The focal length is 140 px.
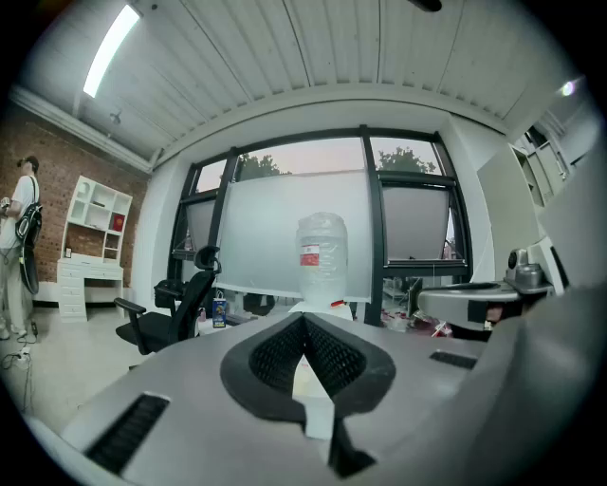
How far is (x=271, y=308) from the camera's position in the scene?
4.332 ft

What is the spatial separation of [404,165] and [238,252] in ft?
6.29

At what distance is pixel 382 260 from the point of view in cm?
98.9

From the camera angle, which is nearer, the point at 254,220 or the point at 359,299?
the point at 359,299

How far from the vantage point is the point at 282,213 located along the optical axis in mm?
1369

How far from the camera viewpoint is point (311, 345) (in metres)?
0.09

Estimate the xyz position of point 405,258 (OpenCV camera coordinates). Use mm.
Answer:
(871, 132, 1056)

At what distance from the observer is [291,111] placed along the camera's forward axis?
1211mm

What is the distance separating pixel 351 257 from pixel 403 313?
85.2cm

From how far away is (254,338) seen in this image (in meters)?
0.07

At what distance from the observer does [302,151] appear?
1.47m

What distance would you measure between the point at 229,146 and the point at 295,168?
1.12 meters

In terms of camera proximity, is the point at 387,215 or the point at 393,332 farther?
the point at 387,215

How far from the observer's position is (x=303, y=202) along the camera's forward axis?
1.33 m

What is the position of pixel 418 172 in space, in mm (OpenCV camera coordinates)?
(1083, -661, 1037)

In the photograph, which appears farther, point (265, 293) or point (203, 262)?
point (265, 293)

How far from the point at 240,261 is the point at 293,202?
81.5 centimetres

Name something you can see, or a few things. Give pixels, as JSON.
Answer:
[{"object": "clear water bottle", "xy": [321, 255]}]
